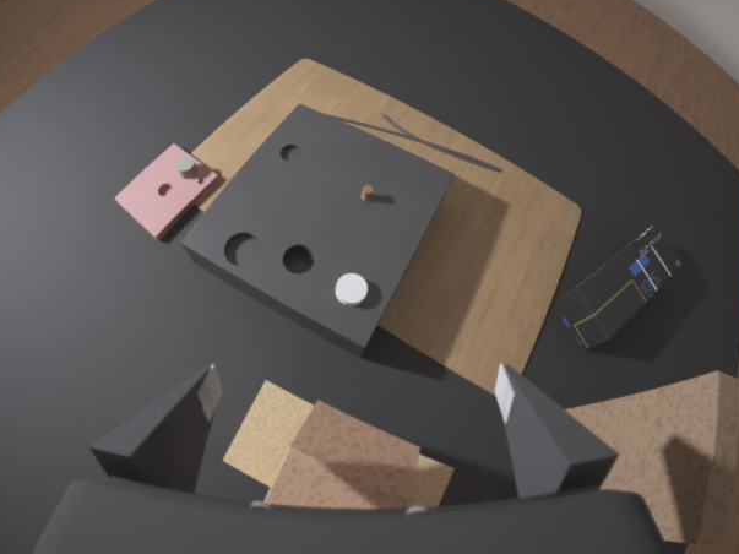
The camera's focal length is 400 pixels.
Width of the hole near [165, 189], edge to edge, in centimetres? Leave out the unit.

1.7

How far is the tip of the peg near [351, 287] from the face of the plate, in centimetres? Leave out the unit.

0.8

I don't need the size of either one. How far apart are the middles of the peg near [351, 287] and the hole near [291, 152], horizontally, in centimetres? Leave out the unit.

15.0

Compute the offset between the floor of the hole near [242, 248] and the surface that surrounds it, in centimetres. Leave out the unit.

0.7

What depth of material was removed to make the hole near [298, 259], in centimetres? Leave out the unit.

1.6

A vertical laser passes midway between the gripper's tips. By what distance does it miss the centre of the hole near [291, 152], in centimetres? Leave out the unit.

23.6

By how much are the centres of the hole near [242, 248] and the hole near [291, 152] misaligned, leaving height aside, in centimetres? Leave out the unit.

10.8

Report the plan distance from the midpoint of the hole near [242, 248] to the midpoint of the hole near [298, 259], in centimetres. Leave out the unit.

4.9

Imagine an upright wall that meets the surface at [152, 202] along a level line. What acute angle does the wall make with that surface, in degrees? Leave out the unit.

90

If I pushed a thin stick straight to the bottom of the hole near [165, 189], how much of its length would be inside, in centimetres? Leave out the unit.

0.7

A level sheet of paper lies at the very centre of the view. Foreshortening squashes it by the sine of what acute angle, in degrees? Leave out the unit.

67

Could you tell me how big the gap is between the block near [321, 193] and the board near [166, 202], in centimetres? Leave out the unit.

3.5

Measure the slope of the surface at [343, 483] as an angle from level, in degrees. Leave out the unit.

37

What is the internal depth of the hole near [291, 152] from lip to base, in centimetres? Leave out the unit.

0.5

